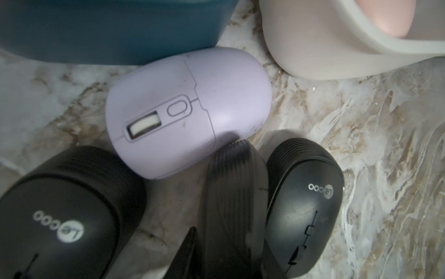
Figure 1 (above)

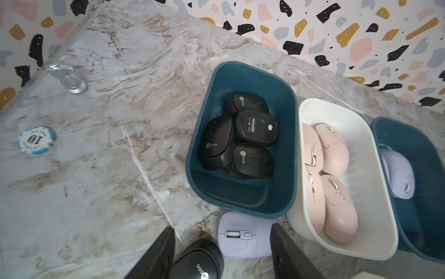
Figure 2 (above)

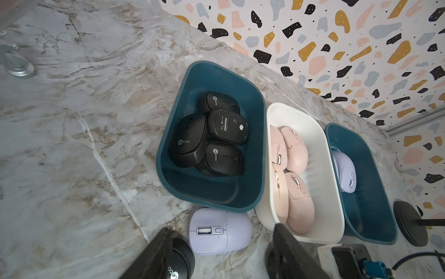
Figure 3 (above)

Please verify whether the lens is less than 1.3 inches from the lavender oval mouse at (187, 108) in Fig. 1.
no

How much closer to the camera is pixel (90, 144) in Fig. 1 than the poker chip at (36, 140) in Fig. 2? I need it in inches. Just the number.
5.2

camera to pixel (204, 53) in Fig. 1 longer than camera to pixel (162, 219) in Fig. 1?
no

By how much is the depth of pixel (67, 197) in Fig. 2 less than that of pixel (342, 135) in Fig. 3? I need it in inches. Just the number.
7.9

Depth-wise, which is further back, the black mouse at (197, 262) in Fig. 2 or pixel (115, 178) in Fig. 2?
pixel (115, 178) in Fig. 2

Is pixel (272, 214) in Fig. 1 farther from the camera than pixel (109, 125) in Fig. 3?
no

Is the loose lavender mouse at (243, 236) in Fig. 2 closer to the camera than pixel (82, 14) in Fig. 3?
yes

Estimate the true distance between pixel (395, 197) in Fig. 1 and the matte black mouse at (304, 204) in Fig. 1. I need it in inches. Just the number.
5.7

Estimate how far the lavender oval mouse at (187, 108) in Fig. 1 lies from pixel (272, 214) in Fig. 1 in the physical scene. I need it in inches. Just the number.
3.1

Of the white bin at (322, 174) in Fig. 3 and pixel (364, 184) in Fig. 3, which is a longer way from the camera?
pixel (364, 184) in Fig. 3

